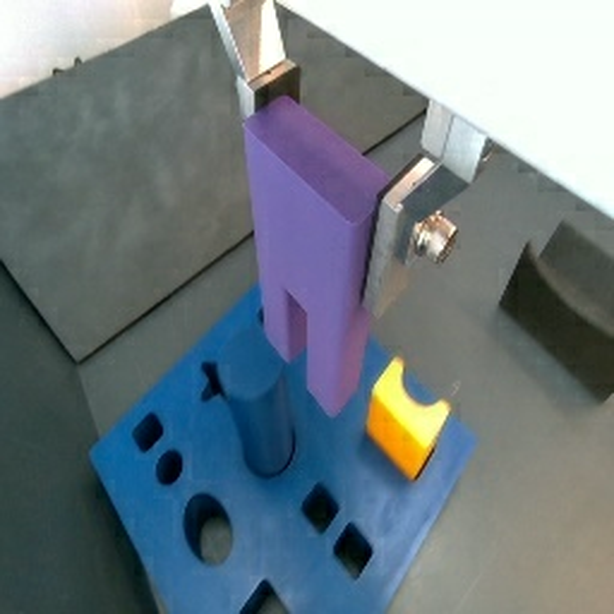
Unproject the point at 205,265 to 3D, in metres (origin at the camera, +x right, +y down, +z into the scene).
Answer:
(-0.117, -0.041, 0.465)

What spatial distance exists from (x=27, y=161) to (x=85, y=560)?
29.9 cm

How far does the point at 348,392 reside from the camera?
193 mm

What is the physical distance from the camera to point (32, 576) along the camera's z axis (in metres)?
0.23

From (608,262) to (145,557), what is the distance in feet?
1.64

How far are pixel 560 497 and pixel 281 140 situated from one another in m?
0.35

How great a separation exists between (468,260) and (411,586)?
0.29 meters

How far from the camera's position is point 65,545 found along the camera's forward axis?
26.1cm

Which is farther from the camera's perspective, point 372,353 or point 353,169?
point 372,353

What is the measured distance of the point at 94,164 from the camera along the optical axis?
1.330 feet

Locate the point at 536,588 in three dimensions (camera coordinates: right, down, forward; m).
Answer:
(0.189, 0.167, 0.297)

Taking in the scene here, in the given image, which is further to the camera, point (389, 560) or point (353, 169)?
point (389, 560)

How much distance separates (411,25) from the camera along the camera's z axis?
7.3 centimetres

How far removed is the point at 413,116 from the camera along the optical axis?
1.928ft

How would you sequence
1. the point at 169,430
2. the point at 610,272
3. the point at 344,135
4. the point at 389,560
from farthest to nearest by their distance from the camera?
the point at 344,135
the point at 610,272
the point at 169,430
the point at 389,560

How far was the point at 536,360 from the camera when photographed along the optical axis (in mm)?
390

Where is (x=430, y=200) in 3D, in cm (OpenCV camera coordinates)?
(3.7, -2.3, 10.7)

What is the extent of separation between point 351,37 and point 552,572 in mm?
357

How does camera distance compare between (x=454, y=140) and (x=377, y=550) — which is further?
(x=377, y=550)

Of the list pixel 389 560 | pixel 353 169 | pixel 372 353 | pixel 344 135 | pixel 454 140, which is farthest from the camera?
pixel 344 135

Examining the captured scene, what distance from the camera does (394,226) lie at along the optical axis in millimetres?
110

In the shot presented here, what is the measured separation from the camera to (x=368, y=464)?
300 millimetres

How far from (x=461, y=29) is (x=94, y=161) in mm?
430
